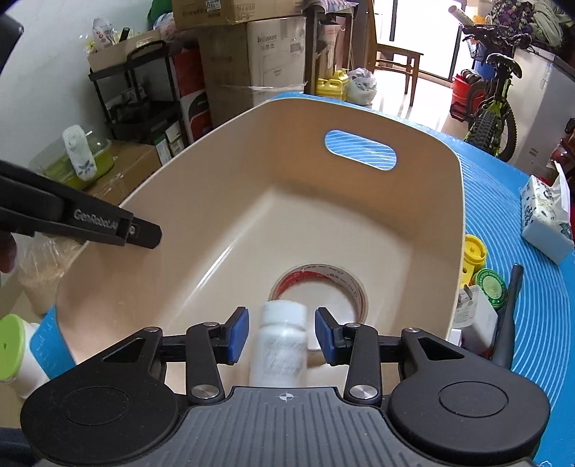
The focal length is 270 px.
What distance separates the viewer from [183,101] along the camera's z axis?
905mm

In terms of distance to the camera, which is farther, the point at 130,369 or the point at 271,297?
the point at 271,297

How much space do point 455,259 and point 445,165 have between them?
0.390ft

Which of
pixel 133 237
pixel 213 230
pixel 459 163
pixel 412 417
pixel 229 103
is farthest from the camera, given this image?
pixel 229 103

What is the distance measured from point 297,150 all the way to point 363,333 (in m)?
0.25

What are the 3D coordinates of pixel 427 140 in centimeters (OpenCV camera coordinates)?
(13.2, -10.6, 21.3)

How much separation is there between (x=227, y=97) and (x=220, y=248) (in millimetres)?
889

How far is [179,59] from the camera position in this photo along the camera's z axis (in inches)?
30.10

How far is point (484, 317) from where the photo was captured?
18.4 cm

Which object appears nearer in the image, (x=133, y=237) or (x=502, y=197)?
(x=133, y=237)

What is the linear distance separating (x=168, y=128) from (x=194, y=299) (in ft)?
3.16

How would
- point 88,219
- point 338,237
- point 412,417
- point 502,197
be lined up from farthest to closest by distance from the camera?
point 502,197, point 338,237, point 88,219, point 412,417

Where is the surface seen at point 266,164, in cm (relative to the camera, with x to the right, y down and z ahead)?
(-2.4, -9.9, 29.2)

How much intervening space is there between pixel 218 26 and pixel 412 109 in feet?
4.95

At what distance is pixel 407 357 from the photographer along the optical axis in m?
0.07

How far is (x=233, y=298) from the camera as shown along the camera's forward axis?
0.24 metres

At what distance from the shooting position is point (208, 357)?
0.239ft

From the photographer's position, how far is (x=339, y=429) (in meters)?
0.05

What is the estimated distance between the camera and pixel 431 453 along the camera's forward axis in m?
0.04

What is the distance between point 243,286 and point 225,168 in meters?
0.11

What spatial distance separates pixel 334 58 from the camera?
1.35 m

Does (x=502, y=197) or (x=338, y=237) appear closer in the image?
(x=338, y=237)

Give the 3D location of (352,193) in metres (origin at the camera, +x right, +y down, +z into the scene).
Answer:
(0.075, -0.067, 0.298)
